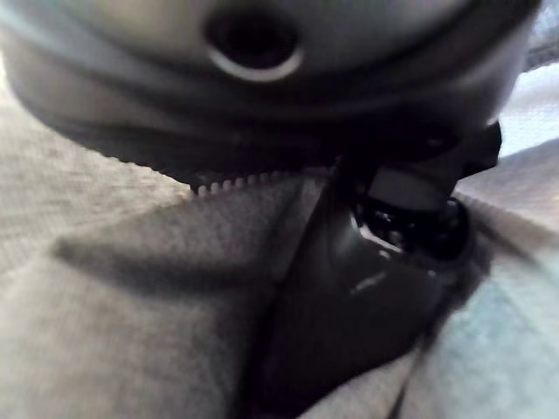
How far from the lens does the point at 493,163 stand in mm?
70

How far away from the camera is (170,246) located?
0.07 meters

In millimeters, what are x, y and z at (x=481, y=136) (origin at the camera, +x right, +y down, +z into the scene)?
(48, -21, 67)

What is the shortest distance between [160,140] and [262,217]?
0.03 m

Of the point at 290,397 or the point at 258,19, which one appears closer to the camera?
the point at 258,19

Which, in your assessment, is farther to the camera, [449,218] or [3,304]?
[449,218]

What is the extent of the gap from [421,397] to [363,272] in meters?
0.03

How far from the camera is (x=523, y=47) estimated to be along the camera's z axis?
0.167 feet

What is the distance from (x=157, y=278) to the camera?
0.217 ft

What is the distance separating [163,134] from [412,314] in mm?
76

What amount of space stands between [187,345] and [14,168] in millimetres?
74

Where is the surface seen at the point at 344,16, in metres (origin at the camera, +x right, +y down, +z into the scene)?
(0.008, -0.031, 0.040)

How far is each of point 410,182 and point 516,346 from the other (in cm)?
4.4

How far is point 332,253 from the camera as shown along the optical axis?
69 mm

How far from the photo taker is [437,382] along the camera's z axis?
0.212 ft

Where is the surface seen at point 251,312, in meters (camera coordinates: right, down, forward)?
(-0.012, 0.027, 0.079)

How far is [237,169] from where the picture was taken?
7.5cm

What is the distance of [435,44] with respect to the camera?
0.04m

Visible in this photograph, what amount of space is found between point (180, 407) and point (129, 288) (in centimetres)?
2.9

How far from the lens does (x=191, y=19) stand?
40 millimetres
